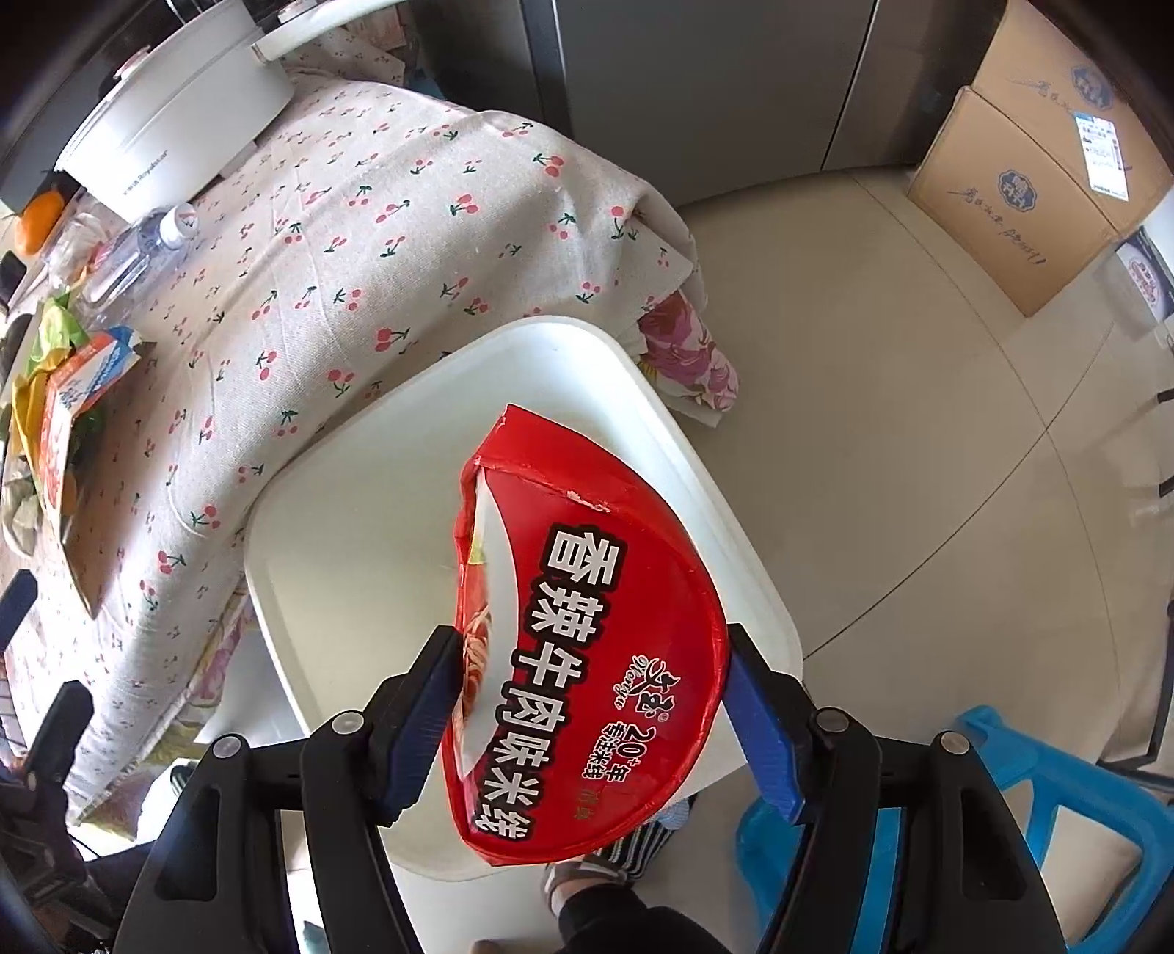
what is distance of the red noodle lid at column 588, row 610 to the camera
0.095 metres

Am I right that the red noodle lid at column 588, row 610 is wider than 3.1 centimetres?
yes

